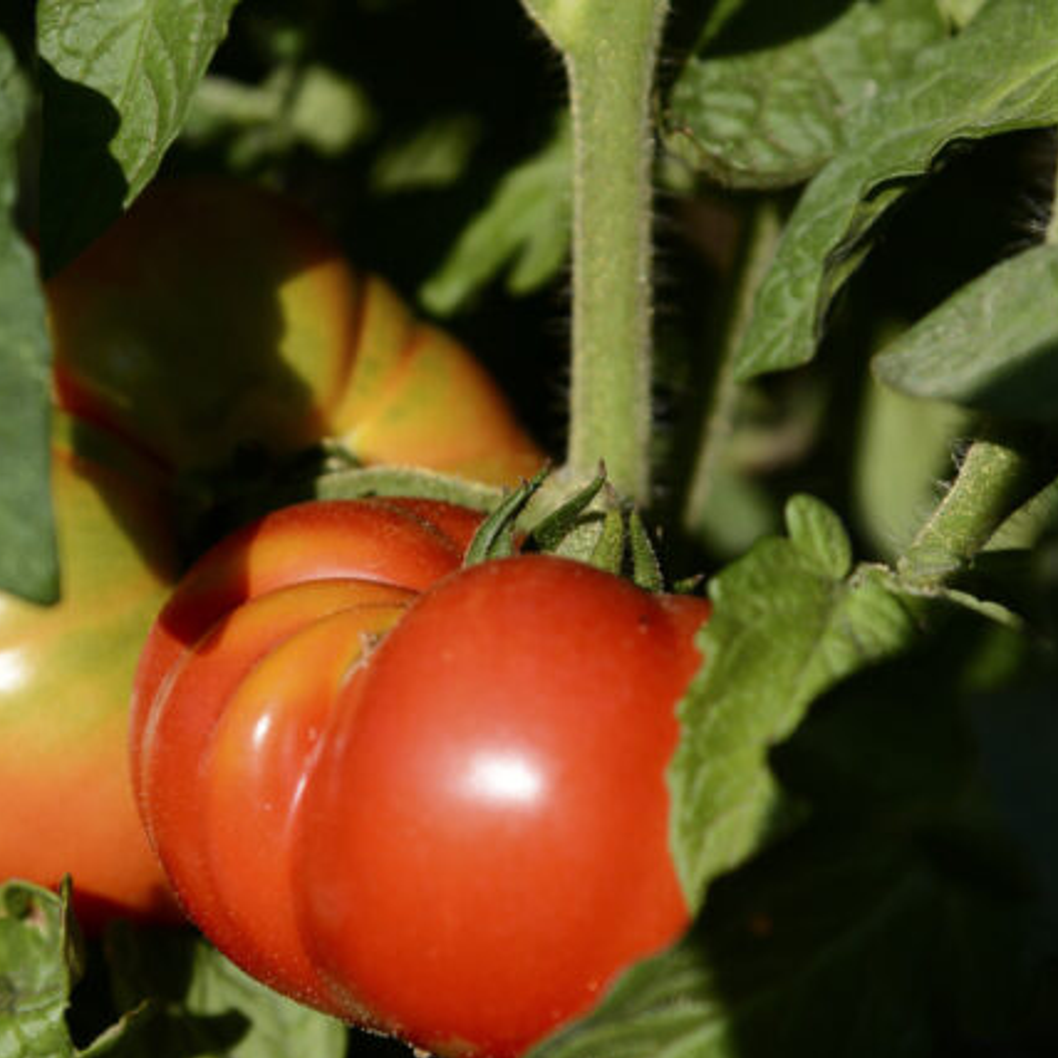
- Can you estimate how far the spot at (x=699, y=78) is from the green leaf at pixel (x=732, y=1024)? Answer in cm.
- 17.6 centimeters
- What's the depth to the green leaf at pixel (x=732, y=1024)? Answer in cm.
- 35.6 centimeters
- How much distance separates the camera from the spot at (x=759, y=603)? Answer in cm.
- 36.3 centimeters
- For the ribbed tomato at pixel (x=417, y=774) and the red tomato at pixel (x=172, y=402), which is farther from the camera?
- the red tomato
